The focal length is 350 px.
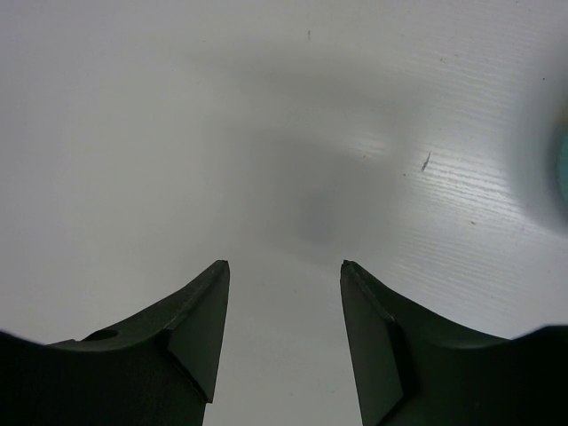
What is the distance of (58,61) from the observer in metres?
0.34

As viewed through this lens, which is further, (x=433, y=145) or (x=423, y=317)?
(x=433, y=145)

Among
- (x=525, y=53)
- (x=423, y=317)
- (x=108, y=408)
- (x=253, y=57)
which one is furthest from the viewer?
(x=253, y=57)

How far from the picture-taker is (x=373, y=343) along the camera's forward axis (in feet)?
0.31

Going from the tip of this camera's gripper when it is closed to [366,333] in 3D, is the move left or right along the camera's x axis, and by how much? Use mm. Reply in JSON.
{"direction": "right", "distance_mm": 25}

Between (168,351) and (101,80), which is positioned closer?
(168,351)

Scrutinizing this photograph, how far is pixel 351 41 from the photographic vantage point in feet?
0.85

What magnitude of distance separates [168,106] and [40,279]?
263 millimetres

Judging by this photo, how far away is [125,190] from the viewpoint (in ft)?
1.12

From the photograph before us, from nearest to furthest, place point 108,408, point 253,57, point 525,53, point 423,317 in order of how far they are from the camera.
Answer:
point 108,408, point 423,317, point 525,53, point 253,57

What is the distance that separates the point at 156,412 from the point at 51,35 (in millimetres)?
395

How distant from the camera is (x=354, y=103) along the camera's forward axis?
0.882 ft

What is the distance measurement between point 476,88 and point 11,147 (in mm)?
451

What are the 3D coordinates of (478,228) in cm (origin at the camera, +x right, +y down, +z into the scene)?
(14.2, 0.8, 26.2)

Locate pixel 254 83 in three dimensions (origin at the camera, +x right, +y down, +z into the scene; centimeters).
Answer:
(-3.0, -11.0, 28.7)

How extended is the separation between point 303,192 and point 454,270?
0.14 metres

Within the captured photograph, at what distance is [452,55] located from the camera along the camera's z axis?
0.803 feet

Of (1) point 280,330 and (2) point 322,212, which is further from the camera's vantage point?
(1) point 280,330

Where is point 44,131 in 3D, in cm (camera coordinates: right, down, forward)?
(-25.3, -8.8, 35.6)

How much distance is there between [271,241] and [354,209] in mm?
79

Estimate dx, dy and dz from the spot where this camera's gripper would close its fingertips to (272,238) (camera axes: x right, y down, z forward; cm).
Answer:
(-1.3, -0.3, 16.1)

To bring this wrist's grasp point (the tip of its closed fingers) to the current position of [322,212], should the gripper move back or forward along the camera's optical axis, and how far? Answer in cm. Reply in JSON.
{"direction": "forward", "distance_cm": 14.4}

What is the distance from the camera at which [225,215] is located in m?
0.32

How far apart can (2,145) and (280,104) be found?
0.32 metres

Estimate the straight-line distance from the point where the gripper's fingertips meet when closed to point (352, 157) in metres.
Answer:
0.15

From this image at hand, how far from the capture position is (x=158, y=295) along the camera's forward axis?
1.171 feet

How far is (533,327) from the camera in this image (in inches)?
10.44
